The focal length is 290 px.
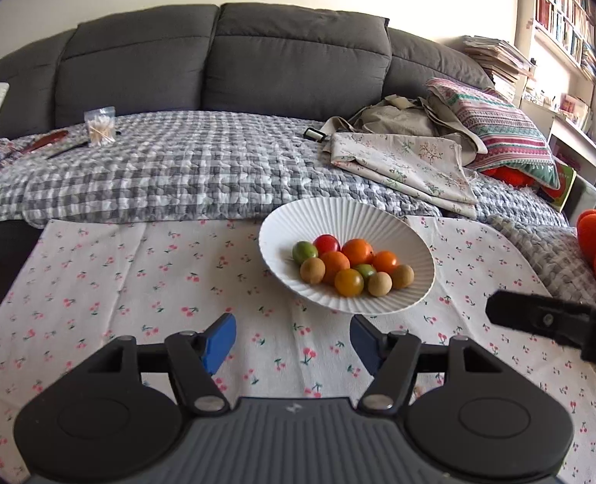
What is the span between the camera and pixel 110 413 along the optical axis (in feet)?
0.153

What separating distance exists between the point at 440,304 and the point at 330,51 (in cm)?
81.3

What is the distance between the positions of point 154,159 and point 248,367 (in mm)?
359

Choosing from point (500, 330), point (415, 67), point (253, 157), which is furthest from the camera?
point (415, 67)

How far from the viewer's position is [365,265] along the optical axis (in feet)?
1.021

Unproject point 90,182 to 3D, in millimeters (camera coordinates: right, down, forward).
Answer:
(-327, -97, 360)

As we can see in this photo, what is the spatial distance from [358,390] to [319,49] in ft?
2.975

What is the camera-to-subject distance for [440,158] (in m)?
0.571

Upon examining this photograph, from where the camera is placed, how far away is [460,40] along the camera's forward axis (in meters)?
0.948

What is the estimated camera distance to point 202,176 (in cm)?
40.7

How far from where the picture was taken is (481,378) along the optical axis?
60 mm

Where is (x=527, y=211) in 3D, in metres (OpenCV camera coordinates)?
(0.575, -0.081, 0.545)

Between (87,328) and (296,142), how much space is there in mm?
514

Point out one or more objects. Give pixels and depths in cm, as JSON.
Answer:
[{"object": "striped pillow", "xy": [501, 125], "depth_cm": 57.0}, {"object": "white ribbed bowl", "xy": [282, 232], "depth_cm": 35.6}, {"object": "checked quilt", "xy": [182, 171], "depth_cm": 40.5}, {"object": "cherry-print cloth", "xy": [117, 286], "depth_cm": 28.2}, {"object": "grey sofa", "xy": [220, 59], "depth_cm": 74.6}]

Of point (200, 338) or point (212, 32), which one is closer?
point (200, 338)

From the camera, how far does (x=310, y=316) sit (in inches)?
11.39

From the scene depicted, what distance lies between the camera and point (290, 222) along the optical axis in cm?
37.2

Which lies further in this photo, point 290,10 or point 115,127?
point 290,10
